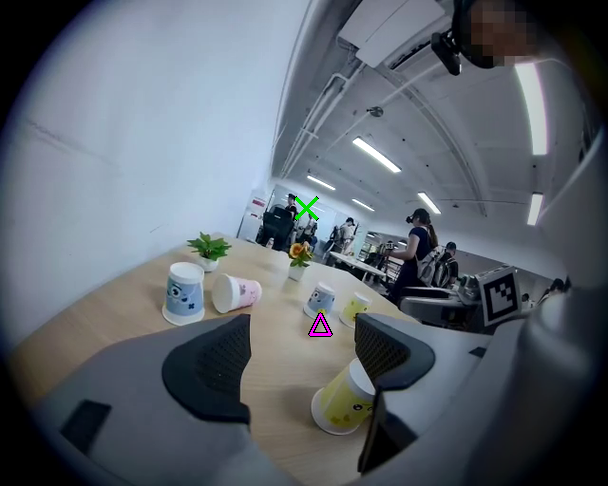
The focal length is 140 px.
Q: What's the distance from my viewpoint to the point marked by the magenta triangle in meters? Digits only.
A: 0.32
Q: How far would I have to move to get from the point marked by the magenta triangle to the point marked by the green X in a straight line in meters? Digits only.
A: 4.92
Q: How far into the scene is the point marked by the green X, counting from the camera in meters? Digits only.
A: 5.01
